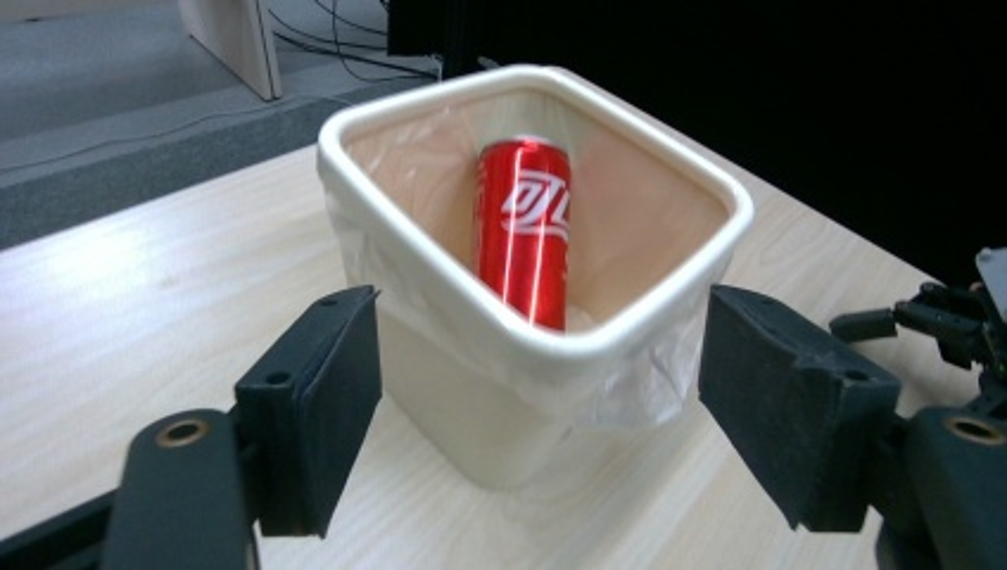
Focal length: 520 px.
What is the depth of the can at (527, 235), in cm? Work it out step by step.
Physical size ≈ 4.7 cm
Opposite edges: (480, 235), (566, 235)
Apparent size = 566 − 480 = 86 px
Depth = focal length × physical size ÷ apparent size = 520 × 4.7 ÷ 86 = 28.4 cm
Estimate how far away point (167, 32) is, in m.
1.806
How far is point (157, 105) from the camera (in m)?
1.516
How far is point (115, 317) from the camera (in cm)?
31.3
